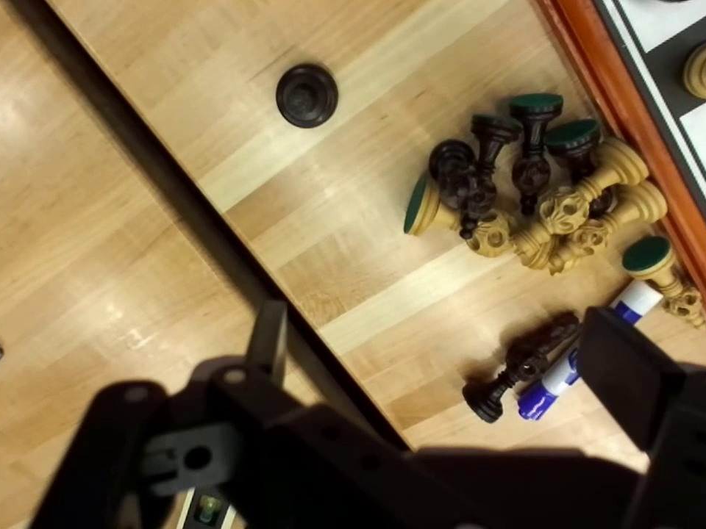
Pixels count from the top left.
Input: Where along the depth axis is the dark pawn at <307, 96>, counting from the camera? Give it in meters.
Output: about 0.311 meters
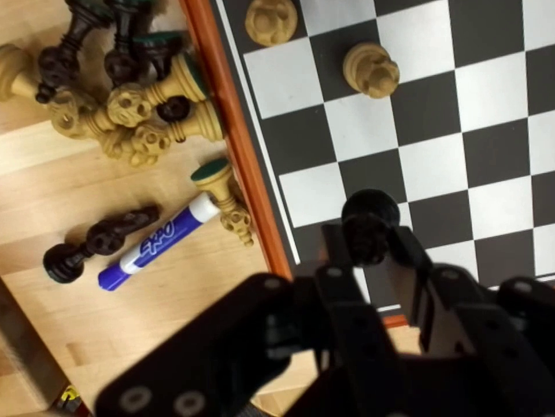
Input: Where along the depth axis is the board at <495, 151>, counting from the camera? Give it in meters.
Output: about 0.265 meters
